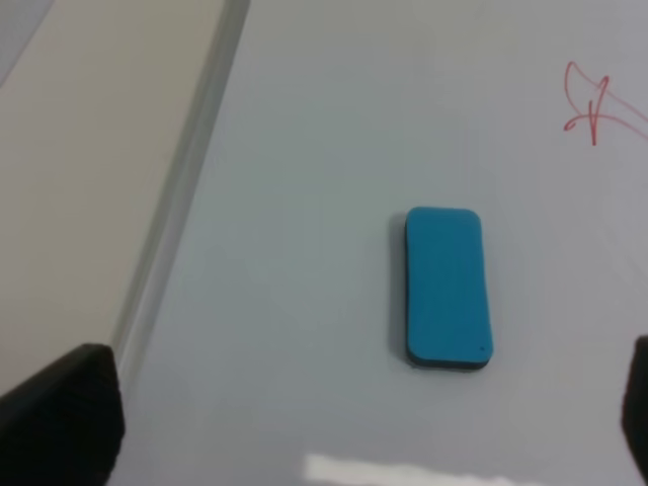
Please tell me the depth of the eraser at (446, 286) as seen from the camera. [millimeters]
Close to 367 mm.
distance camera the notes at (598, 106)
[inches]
18.7 in from the camera.
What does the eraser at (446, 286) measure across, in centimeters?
Around 4.8 cm, I'd say.
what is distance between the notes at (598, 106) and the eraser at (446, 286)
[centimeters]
Approximately 21.8 cm.
